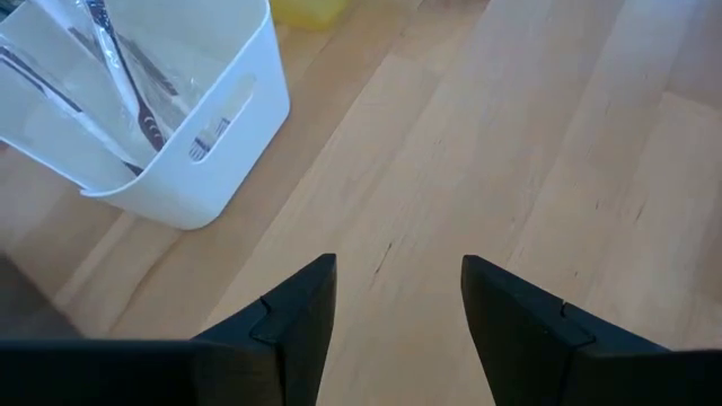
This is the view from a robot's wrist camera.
How far from the camera would you say the spot at pixel (314, 300) is? Answer: 7.6 cm.
Is it the spot at pixel (193, 113) or the spot at pixel (279, 197) that's closer to the camera? Answer: The spot at pixel (193, 113).
Any idea how far the spot at pixel (226, 255) is from the spot at pixel (279, 197)? Answer: 4.9 cm.
What is the direct line distance between the spot at pixel (345, 311) and the spot at pixel (193, 113)? Answer: 13.3 cm.
The spot at pixel (564, 131) is how far from the camera? Answer: 24.6 cm.
Estimate how far from the lens the spot at pixel (226, 255) is. Answer: 22.9 cm.
Estimate depth: the spot at pixel (345, 311). Answer: 21.3 cm.
